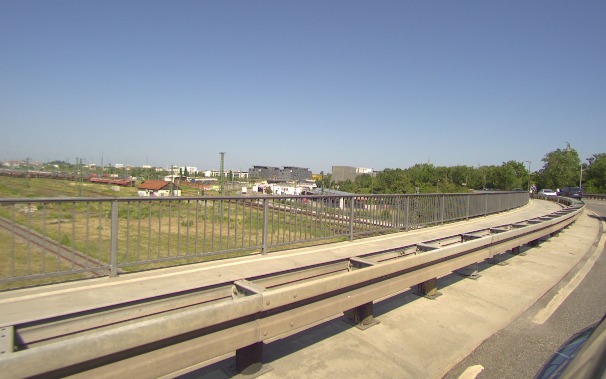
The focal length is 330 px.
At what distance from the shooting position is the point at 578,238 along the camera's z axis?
9483 mm

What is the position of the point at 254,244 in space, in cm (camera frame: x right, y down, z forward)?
(-689, 750, 4706)

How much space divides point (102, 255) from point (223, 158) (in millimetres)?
35269

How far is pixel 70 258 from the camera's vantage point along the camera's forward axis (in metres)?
37.5

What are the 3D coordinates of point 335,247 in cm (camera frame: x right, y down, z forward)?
(460, 796, 4756)

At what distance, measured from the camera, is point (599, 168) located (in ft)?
210

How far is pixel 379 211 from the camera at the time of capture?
810 centimetres

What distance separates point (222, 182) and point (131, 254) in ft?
109

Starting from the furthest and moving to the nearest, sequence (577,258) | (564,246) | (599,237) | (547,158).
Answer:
1. (547,158)
2. (599,237)
3. (564,246)
4. (577,258)

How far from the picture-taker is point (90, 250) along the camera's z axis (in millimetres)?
40400

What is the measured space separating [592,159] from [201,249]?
8153cm

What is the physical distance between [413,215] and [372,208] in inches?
79.8

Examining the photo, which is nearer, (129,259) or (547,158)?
(129,259)

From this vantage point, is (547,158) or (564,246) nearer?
(564,246)

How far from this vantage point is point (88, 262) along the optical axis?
1417 inches

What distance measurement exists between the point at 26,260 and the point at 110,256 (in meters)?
7.66

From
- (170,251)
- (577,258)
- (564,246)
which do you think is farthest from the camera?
(170,251)

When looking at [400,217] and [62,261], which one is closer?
[400,217]

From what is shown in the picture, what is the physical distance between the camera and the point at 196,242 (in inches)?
1831

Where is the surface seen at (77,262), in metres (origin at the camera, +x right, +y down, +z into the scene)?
(-24.47, 7.60, 35.80)

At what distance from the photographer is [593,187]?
205 ft

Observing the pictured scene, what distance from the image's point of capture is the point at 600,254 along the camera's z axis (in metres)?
7.64

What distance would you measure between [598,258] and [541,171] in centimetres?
8614
